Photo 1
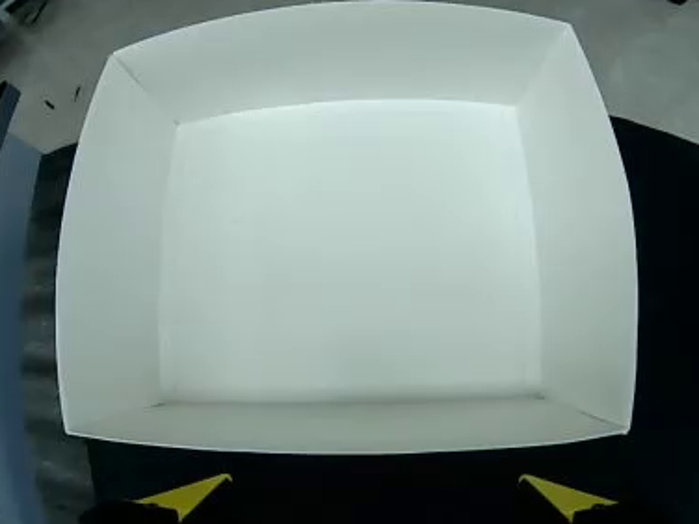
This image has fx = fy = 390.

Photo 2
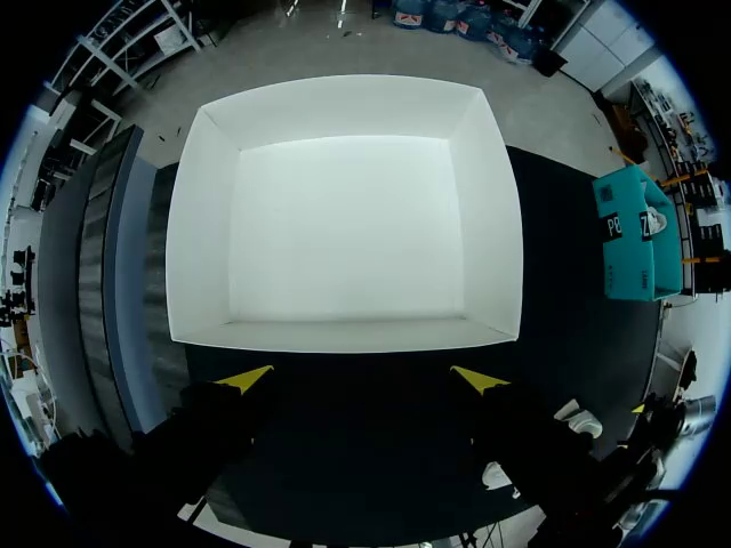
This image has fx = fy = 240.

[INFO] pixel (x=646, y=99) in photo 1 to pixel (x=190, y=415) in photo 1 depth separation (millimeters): 90
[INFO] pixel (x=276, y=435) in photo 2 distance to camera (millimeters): 346
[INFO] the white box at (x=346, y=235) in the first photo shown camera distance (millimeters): 356
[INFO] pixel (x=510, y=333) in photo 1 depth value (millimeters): 330
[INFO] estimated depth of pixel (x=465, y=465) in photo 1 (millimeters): 312
